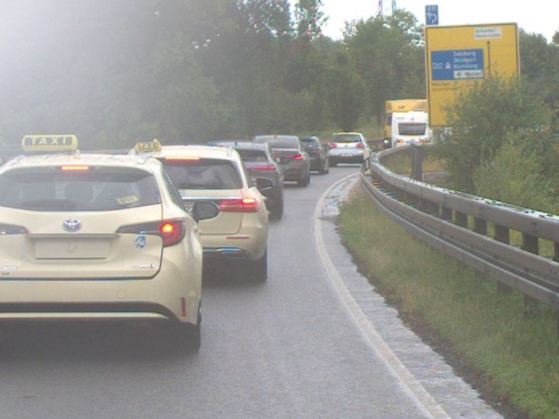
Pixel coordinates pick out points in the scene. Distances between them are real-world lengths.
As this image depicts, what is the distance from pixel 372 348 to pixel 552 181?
2889 centimetres

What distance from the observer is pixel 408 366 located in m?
17.2

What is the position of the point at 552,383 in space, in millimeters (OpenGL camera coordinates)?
(1595, -1007, -14629)

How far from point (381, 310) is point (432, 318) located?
1.46 metres

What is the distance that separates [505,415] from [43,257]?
417 cm

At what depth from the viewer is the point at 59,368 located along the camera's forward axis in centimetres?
1712

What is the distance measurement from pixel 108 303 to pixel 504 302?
5.01 metres

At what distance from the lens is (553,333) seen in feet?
61.6

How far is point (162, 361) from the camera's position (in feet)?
56.9

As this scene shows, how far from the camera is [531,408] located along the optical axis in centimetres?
1408

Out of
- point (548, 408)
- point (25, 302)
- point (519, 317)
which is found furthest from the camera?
point (519, 317)

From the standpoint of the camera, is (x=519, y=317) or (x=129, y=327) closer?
(x=129, y=327)

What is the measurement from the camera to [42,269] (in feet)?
55.6

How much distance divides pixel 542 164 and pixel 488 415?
33.4 m

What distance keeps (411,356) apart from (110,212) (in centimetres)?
254

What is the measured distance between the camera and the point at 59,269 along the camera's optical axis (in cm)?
1693

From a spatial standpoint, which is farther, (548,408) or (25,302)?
(25,302)

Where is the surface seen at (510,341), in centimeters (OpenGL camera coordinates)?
(165, -94, -1790)

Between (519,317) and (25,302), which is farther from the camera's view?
(519,317)

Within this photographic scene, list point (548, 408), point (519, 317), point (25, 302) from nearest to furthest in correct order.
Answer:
point (548, 408), point (25, 302), point (519, 317)

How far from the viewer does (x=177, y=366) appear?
17.1m

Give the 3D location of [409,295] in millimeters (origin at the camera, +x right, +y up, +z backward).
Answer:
(1254, -821, -24162)

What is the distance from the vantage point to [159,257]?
17.0m
